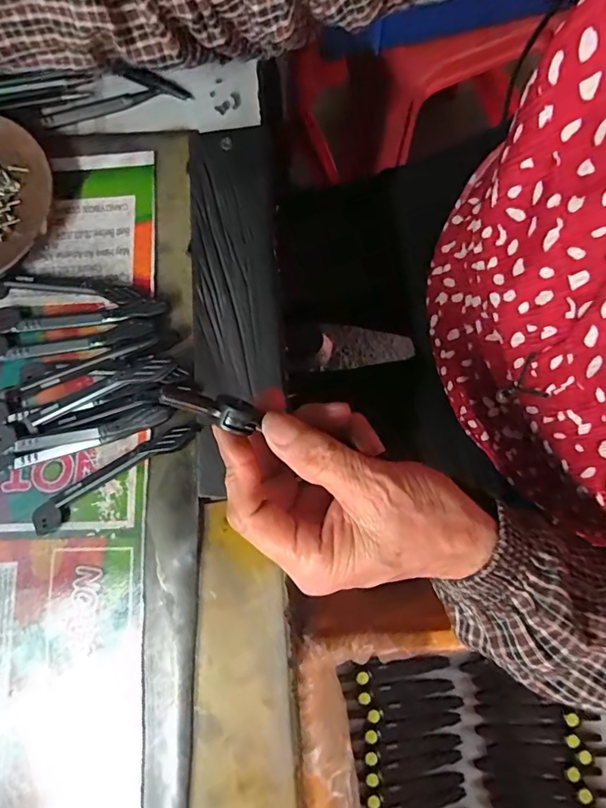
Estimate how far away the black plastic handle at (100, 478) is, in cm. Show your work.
Opposite edges: (34, 526), (193, 423)
True size ≈ 10.7 cm
Size in pixels = √((193 − 34)² + (526 − 423)²) = 189 px
Focal length ≈ 490 px
Depth = focal length × true size ÷ size in pixels = 490 × 10.7 ÷ 189 = 27.7 cm
